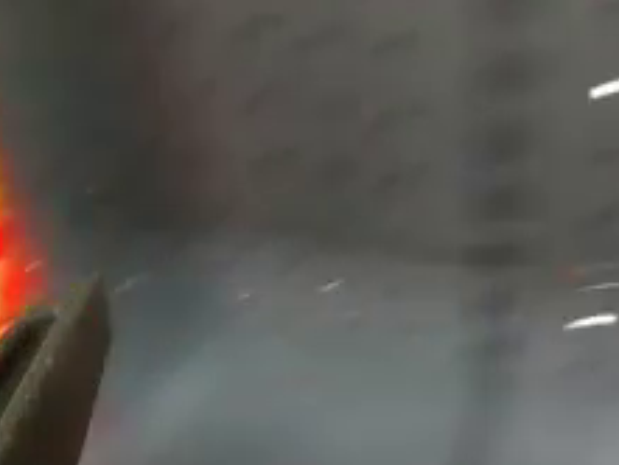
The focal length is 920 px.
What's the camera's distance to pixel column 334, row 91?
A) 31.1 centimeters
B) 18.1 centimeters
A

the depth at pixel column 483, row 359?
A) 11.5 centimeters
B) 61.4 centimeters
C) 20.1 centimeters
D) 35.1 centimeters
D

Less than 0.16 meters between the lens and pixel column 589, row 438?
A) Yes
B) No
B

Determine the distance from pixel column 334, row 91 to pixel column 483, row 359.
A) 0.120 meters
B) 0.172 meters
A

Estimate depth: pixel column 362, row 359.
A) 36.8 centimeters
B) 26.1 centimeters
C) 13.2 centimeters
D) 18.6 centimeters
A

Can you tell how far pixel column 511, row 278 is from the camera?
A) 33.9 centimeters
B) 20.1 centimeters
A

